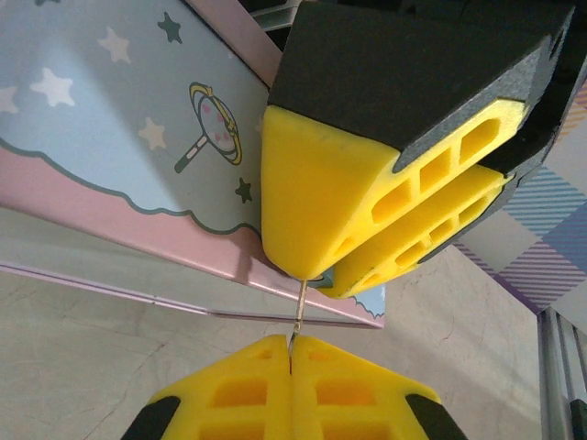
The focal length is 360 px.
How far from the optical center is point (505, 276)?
617 mm

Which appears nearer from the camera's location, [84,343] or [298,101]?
[298,101]

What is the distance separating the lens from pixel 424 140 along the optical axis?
6.7 centimetres

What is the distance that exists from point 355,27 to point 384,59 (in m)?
0.012

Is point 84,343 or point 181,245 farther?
point 84,343

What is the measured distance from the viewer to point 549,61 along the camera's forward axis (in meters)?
0.071

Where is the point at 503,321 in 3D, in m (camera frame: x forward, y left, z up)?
(0.474, -0.285, -0.133)

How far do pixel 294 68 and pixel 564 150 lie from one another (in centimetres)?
61.4

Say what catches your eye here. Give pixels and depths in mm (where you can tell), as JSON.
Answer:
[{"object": "box", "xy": [110, 137], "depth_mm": 68}, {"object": "mostly hidden padlock", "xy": [322, 280]}, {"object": "key", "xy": [300, 307]}]

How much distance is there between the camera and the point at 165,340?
22.7 cm

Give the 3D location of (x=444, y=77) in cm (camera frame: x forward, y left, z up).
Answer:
(6.8, -3.0, 2.7)

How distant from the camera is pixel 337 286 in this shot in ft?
0.338

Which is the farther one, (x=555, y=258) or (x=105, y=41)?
(x=555, y=258)

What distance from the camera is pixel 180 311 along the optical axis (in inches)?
9.72

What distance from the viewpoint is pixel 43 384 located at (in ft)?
0.588

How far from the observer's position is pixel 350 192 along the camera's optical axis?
0.072 metres

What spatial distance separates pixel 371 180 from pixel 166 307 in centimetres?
21.1

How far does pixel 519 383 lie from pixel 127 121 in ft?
1.535
